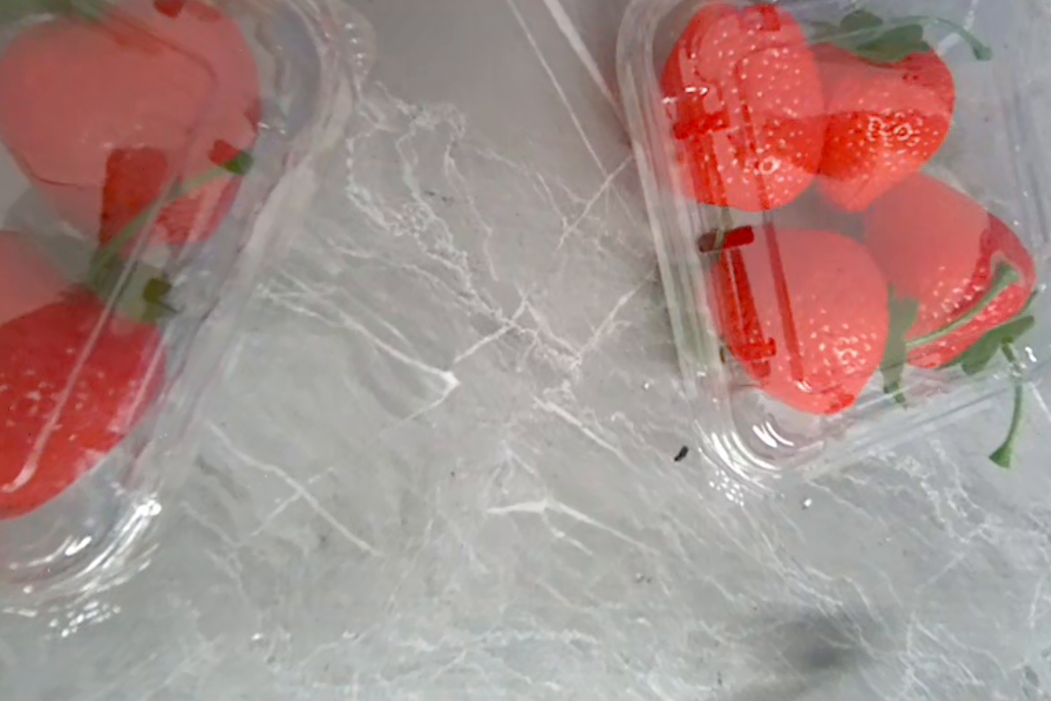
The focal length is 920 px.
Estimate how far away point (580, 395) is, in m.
0.213
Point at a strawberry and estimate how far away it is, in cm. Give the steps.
Pixel: (735, 83)
Opposite edges: (741, 7), (741, 209)
Apparent size = 209 − 7 = 202 px
Physical size ≈ 3.9 cm
Distance from the camera = focal length × physical size ÷ apparent size = 920 × 3.9 ÷ 202 = 17.8 cm
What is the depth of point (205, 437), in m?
0.180
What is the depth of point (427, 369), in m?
0.199
